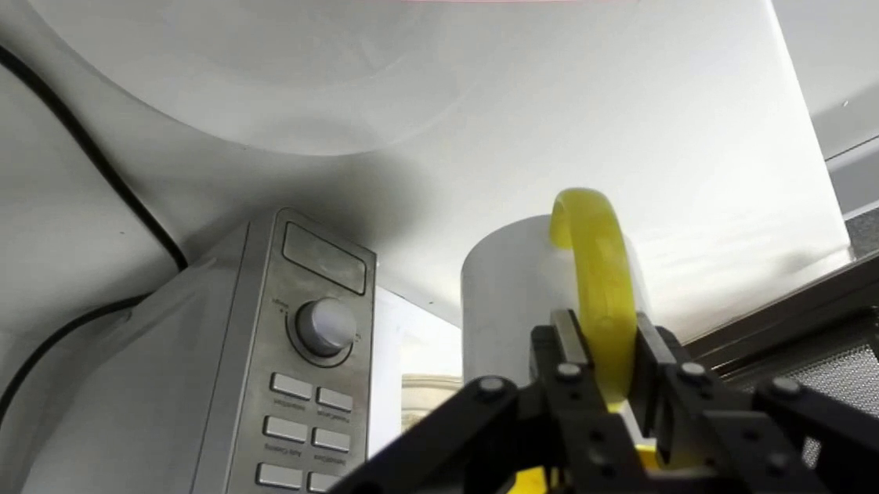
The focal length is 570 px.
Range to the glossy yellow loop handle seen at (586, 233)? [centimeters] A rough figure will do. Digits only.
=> 17
